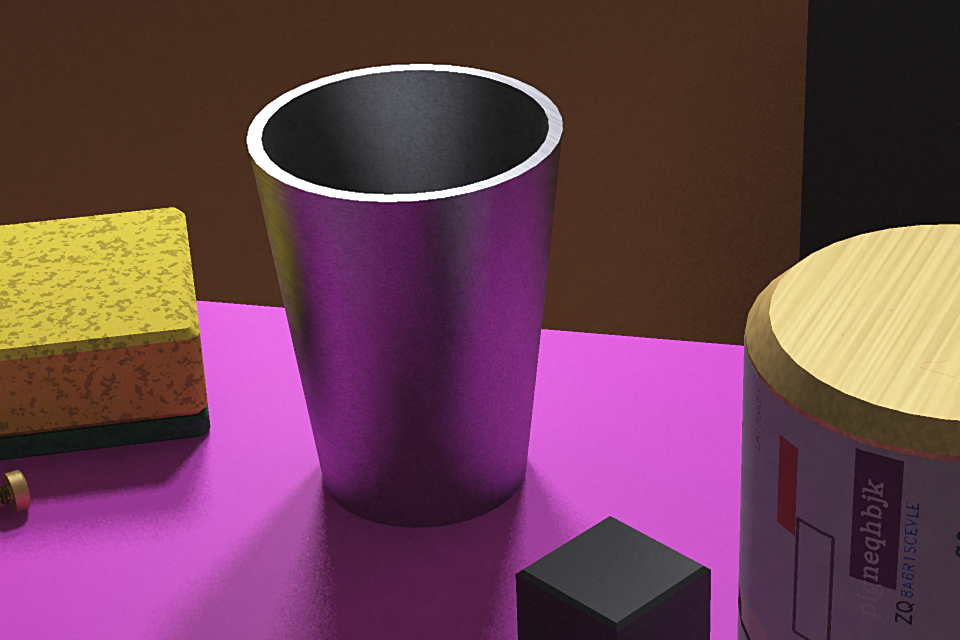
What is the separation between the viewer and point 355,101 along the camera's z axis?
546mm

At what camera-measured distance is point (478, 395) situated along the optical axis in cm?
52.4

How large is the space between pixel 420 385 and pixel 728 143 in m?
1.660

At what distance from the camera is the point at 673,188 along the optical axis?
2.077 meters

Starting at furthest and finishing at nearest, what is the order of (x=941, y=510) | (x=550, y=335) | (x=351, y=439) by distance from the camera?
1. (x=550, y=335)
2. (x=351, y=439)
3. (x=941, y=510)

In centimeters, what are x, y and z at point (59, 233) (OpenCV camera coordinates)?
(-10.8, -2.2, 60.9)

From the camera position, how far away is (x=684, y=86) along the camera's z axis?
7.418 feet

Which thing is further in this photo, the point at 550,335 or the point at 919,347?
the point at 550,335

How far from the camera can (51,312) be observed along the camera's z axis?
573mm

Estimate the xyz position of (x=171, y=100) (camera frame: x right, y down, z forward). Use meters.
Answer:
(-0.296, -0.211, 2.276)

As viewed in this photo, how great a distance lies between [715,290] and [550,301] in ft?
0.440

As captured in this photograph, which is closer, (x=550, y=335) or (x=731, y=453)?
(x=731, y=453)

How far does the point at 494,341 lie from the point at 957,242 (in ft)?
0.420

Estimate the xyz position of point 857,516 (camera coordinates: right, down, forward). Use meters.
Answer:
(0.061, 0.032, 0.383)

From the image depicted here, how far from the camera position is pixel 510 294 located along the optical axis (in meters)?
0.514

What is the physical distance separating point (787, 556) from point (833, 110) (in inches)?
48.08

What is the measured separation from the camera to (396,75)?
0.546 meters

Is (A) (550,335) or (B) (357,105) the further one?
(A) (550,335)

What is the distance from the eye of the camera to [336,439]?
536mm

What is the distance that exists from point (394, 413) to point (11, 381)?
10.0cm

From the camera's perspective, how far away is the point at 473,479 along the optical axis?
0.538 meters

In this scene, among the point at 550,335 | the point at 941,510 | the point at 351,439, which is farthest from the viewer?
the point at 550,335

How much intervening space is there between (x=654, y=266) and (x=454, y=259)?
1.465 m
